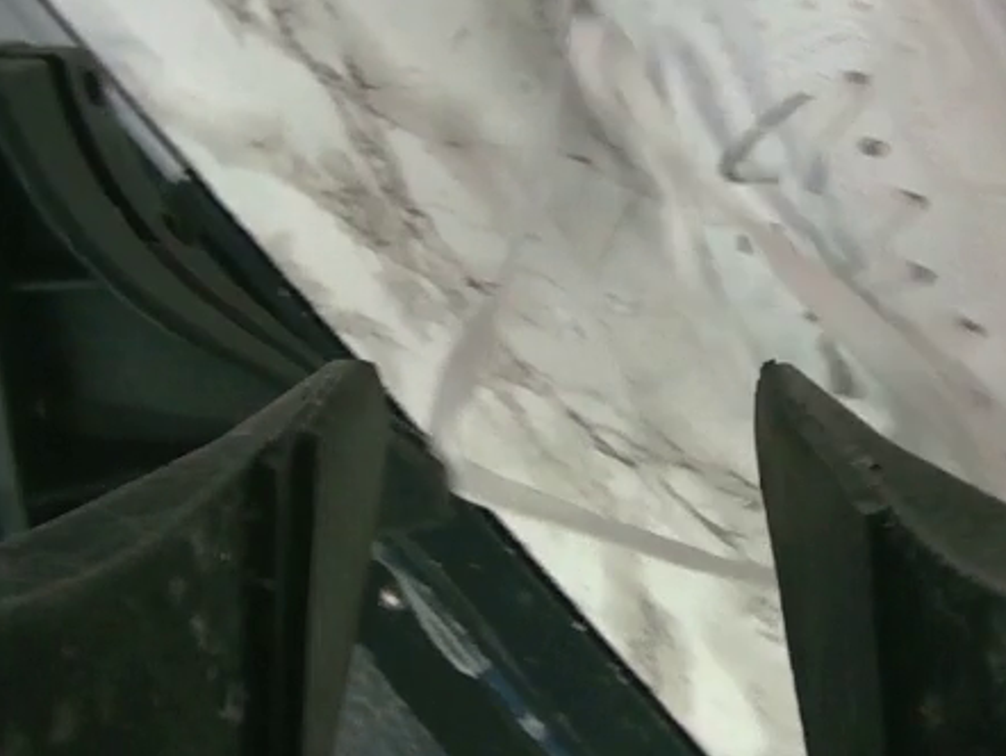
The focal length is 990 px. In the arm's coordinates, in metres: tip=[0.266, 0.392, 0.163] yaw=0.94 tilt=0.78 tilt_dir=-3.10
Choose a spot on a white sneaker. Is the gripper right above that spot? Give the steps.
White sneaker: at (813, 74)
Where the gripper would land: (869, 190)
Offset right in the picture ≈ -0.017 m
Offset up in the picture ≈ 0.031 m
Picture right, in the arm's axes = (cos(yaw), sin(yaw)) = (cos(0.94), sin(0.94)) = (0.590, 0.808)
Picture up, in the arm's axes = (-sin(yaw), cos(yaw)) = (-0.808, 0.590)
Move = offset right × picture right + offset up × picture up = -0.017 × (0.590, 0.808) + 0.031 × (-0.808, 0.590) = (-0.035, 0.005) m
Target = tip + move = (0.266, 0.392) + (-0.035, 0.005) = (0.231, 0.397) m
Distance to move = √((-0.035)² + 0.005²) = 0.035 m
Lined up (within 0.02 m)? 0.035 ≥ 0.02, so no
